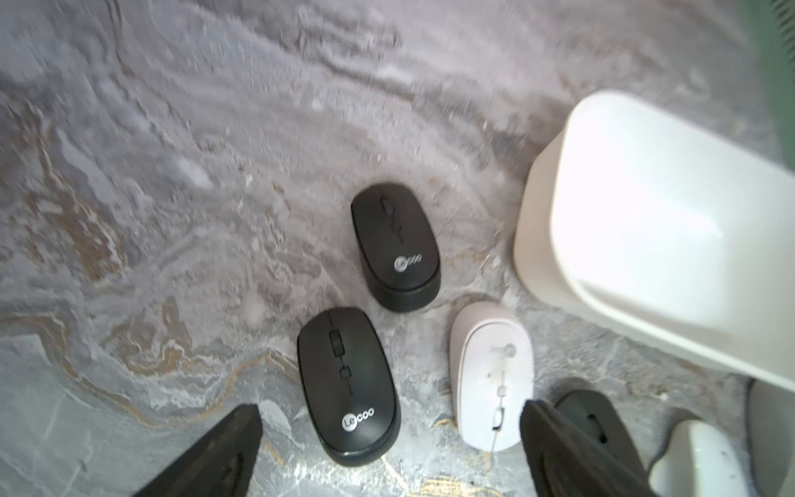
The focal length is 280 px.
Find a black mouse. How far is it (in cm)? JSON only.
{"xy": [343, 366], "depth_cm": 17.7}
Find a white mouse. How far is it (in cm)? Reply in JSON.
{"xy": [492, 373], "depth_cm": 18.6}
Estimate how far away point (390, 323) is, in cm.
21.4
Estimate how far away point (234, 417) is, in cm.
8.3
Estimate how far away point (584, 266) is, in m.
0.248
